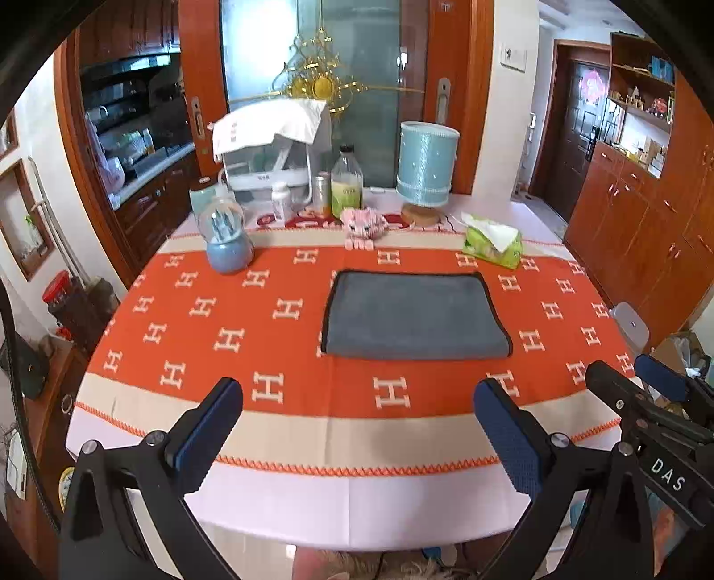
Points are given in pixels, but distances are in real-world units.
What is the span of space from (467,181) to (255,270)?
0.712 meters

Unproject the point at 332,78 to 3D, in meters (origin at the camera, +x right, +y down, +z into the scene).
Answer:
(-0.066, -0.638, 0.590)

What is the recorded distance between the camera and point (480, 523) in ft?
0.742

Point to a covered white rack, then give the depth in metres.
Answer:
(272,147), 0.607 metres

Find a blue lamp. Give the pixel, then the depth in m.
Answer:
(425, 165), 0.531 m

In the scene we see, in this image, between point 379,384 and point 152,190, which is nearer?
point 379,384

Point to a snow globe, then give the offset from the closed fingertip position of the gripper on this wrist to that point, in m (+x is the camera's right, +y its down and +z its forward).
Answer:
(227,241), offset (-0.248, -0.154, 0.357)

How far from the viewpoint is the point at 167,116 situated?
4.719 feet

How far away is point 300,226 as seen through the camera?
650 mm

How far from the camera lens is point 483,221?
54.5 cm

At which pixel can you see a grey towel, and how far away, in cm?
[414, 317], 44.0 cm

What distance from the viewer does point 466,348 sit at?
389 mm

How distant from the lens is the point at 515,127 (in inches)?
24.73

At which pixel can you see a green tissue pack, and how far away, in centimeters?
[492,243], 49.6 centimeters

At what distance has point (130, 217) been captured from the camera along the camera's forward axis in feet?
3.573

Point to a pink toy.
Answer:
(361, 223)

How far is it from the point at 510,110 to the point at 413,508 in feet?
3.236

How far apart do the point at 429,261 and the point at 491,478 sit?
0.425 m

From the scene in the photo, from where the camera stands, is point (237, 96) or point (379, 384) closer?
point (379, 384)

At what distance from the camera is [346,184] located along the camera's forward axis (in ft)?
1.848

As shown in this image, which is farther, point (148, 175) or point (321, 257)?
point (148, 175)

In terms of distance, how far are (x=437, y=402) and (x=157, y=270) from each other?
0.665m

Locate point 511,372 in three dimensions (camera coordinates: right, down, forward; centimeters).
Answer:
(24.5, 11.0, 37.1)
